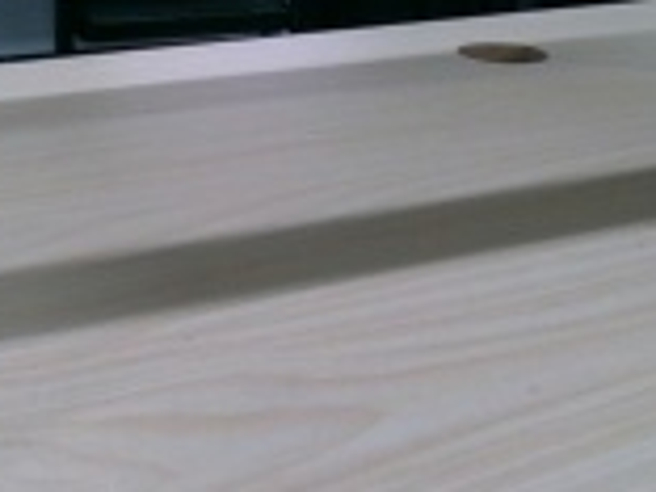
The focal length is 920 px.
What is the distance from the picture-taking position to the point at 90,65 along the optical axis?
1.678 ft

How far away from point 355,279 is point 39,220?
0.375 feet

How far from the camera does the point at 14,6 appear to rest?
1.893 metres

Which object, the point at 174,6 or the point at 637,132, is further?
the point at 174,6

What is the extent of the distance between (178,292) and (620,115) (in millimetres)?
267

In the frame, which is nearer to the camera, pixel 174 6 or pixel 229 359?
pixel 229 359

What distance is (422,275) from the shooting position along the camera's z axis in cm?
29.7

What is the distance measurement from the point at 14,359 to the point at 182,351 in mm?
45

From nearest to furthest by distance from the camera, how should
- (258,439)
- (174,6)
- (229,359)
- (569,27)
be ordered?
(258,439)
(229,359)
(569,27)
(174,6)

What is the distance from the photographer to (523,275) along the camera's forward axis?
0.989 ft

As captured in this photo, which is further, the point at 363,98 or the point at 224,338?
the point at 363,98

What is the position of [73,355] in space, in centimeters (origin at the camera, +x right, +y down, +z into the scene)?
(-6.9, 2.9, 23.8)

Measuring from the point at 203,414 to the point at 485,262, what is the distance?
0.124 meters

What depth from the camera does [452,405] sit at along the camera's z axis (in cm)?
23.2

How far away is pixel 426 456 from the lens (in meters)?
0.212

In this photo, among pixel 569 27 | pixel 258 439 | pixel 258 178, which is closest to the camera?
pixel 258 439

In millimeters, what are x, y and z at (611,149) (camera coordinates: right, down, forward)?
(115, -39, 415)

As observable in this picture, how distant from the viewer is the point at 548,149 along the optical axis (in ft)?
1.349

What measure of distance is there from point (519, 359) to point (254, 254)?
92mm

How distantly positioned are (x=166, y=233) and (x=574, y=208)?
5.84 inches

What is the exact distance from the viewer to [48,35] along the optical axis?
6.434 feet

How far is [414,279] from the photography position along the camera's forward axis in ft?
0.959

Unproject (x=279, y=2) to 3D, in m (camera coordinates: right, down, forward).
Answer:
(-0.099, -0.449, 1.763)
